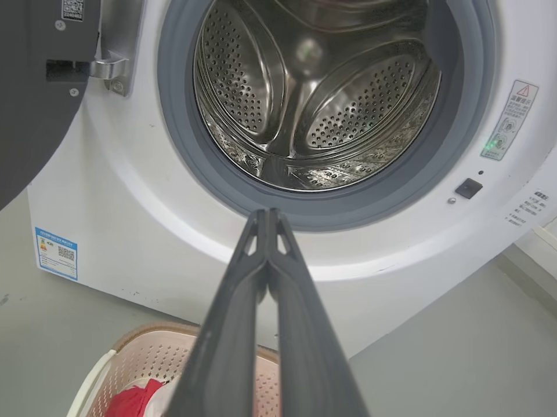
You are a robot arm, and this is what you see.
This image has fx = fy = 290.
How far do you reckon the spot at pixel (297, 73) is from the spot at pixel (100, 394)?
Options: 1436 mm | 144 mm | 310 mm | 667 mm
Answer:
667 mm
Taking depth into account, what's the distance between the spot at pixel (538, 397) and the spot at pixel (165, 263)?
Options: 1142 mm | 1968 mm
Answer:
1142 mm
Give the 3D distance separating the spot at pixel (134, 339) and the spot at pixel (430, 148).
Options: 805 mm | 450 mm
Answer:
450 mm
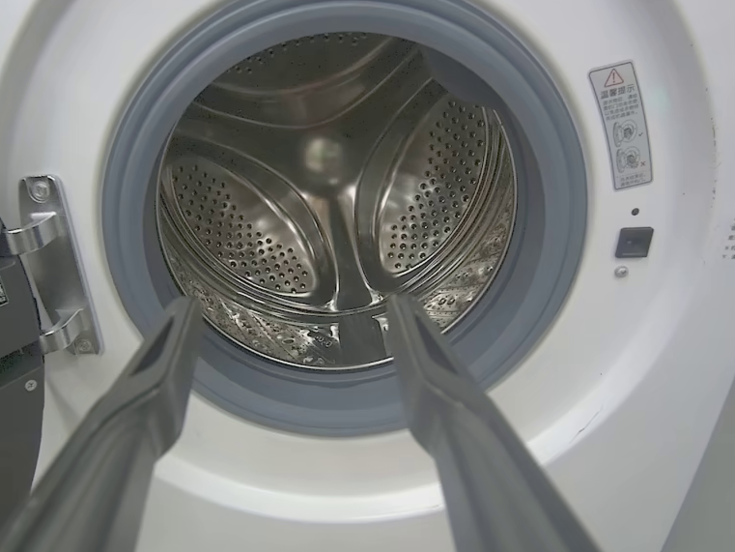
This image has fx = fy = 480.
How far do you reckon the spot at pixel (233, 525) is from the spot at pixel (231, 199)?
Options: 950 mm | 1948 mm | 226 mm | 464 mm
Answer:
464 mm
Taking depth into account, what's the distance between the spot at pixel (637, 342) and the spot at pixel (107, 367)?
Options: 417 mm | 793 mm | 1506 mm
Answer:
417 mm
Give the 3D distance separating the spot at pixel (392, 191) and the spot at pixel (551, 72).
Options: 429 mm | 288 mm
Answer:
429 mm
